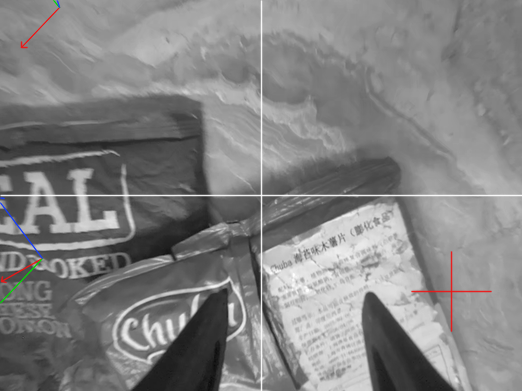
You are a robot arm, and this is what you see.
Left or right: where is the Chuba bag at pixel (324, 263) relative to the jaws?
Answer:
right
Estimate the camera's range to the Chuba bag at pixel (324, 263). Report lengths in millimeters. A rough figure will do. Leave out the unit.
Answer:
121
